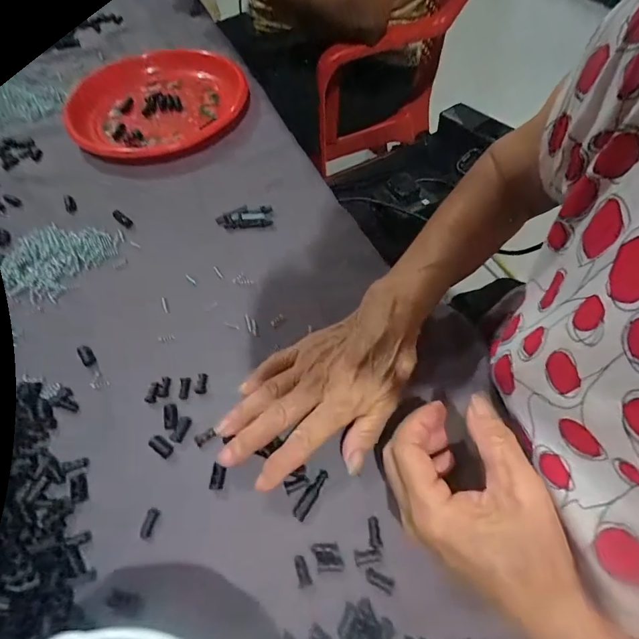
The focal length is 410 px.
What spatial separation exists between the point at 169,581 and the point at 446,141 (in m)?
0.680

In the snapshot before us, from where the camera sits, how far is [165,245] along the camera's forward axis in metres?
0.408

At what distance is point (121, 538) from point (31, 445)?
0.103 meters

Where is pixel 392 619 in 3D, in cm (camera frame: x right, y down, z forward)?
(4.3, 17.7, 24.1)

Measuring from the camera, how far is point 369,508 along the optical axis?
276mm

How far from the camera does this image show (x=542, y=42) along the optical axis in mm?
810

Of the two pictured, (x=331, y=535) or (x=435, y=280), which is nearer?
(x=331, y=535)

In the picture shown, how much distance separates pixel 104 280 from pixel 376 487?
12.17 inches

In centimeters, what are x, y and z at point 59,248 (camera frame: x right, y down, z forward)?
(-25.6, -7.0, 40.3)

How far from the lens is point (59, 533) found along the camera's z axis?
0.898 feet

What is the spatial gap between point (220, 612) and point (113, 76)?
1.969ft

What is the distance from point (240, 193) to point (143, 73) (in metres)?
0.256

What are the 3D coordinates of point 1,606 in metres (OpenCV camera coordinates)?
(-0.185, 0.167, 0.238)

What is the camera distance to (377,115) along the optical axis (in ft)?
2.491

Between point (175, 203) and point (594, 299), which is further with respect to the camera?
point (175, 203)

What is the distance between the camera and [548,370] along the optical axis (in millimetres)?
230

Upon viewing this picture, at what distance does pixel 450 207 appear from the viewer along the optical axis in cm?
33.6

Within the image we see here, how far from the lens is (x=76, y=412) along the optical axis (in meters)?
0.323

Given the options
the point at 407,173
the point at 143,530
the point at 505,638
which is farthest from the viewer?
the point at 407,173

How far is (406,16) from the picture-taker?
643 millimetres

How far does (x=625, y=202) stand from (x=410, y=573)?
9.45 inches

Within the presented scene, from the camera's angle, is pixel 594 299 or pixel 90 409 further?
pixel 90 409

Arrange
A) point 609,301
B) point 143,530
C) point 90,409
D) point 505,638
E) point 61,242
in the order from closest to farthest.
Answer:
1. point 609,301
2. point 505,638
3. point 143,530
4. point 90,409
5. point 61,242
